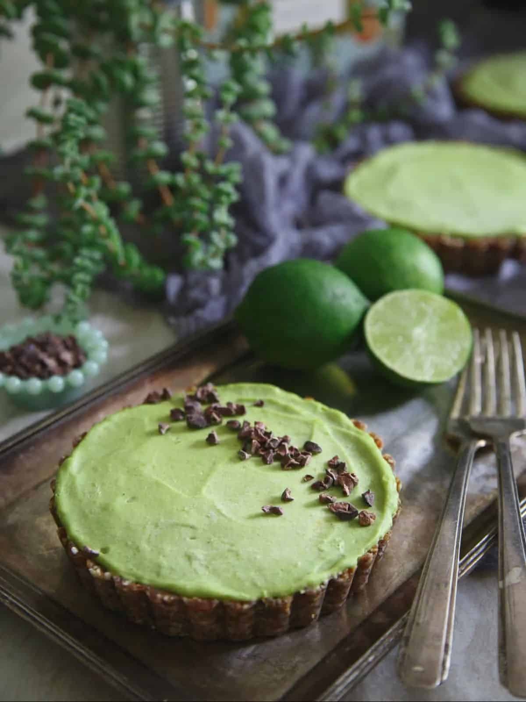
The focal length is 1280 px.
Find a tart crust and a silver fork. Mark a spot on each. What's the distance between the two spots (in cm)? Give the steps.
Tart crust: pixel (220, 611), depth ≈ 44.7 cm
Silver fork: pixel (443, 548), depth ≈ 47.2 cm
Gap across the image ≈ 8.3 cm
Depth gap = 47.2 - 44.7 = 2.5 cm
Total distance = sqrt(gap across the image^2 + depth gap^2) = sqrt(8.3^2 + 2.5^2) = 8.7 cm
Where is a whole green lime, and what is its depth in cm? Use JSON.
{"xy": [301, 313], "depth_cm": 57.2}
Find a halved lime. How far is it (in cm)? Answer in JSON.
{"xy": [417, 336], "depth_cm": 58.1}
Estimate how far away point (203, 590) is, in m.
0.45
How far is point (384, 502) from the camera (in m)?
0.49
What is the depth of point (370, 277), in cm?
60.7
